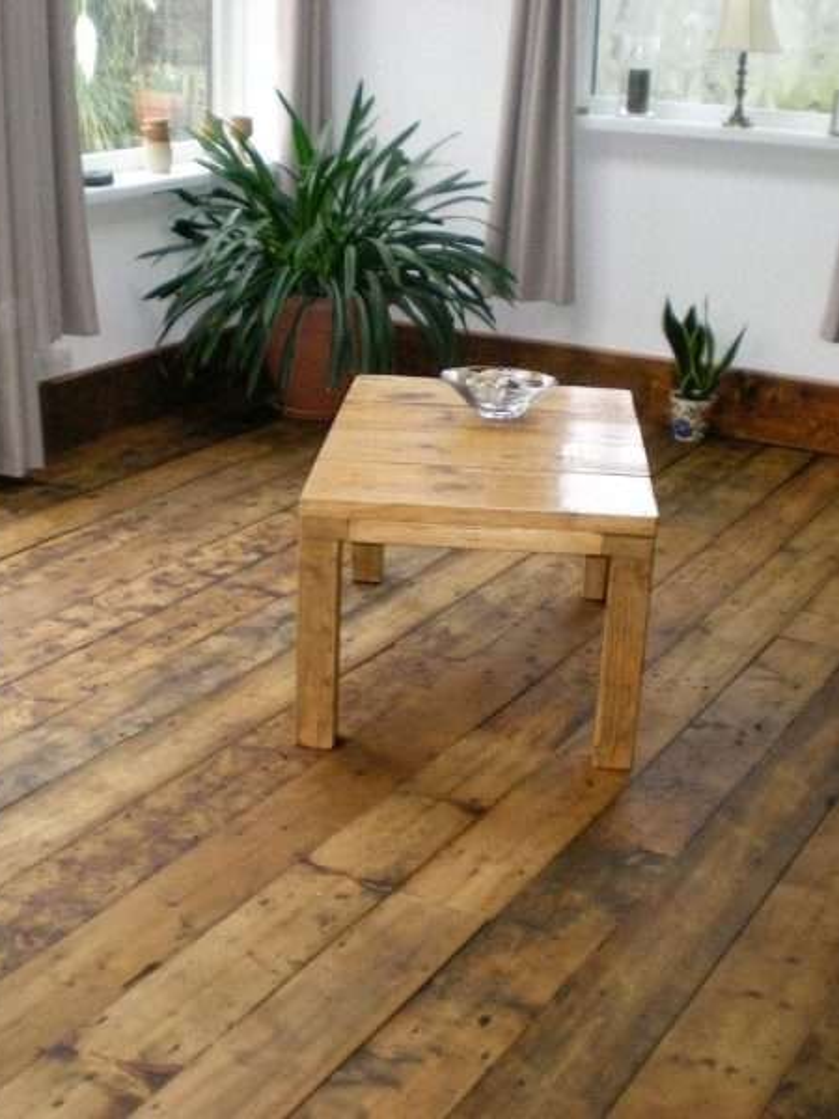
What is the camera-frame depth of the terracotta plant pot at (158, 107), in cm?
545.7
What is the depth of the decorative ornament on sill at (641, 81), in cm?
541.8
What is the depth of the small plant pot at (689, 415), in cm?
537.5
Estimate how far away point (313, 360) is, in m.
5.391
